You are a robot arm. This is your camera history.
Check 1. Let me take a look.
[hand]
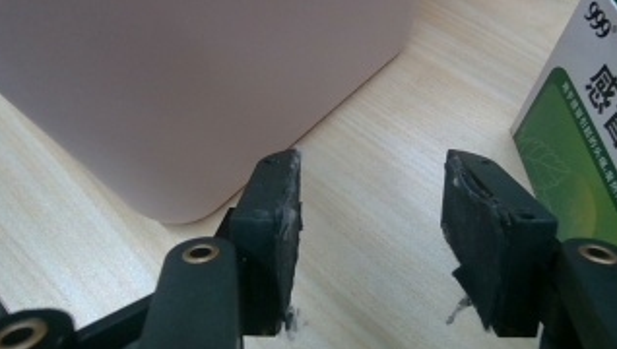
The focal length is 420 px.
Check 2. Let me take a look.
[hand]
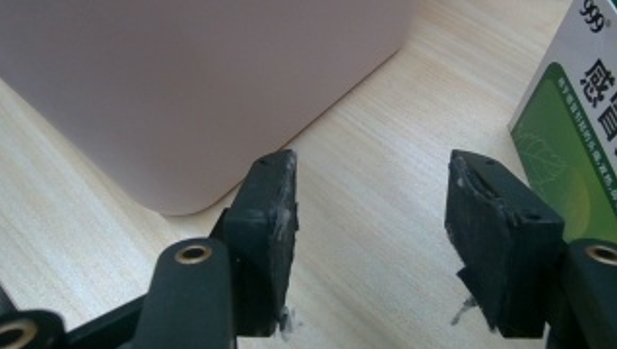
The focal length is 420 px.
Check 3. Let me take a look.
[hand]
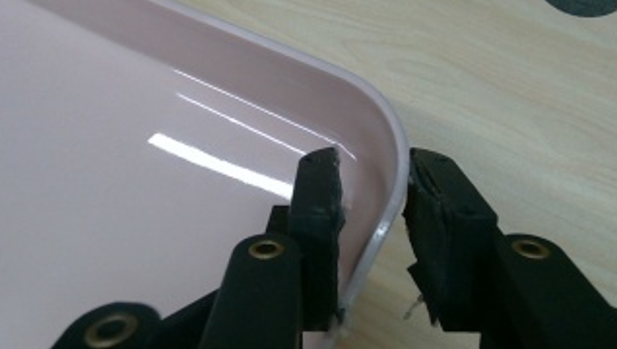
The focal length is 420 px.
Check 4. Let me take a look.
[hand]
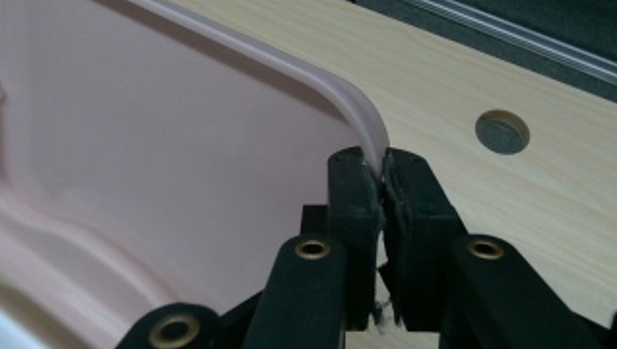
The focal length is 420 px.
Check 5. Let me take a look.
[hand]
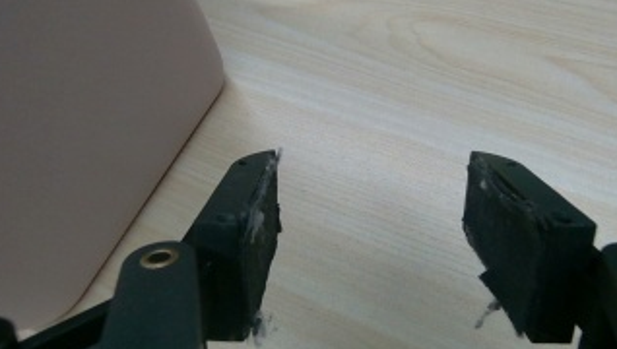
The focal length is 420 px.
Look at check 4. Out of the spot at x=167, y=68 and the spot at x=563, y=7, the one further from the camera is the spot at x=563, y=7.
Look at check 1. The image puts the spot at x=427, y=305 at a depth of 6 in.
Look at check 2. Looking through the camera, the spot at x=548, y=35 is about 8 in away.
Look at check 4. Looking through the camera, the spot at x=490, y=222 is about 13 in away.
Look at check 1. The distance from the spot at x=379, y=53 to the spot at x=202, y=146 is 4 in.
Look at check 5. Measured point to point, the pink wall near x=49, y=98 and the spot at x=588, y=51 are 9 in apart.
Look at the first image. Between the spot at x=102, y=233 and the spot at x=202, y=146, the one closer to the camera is the spot at x=202, y=146.
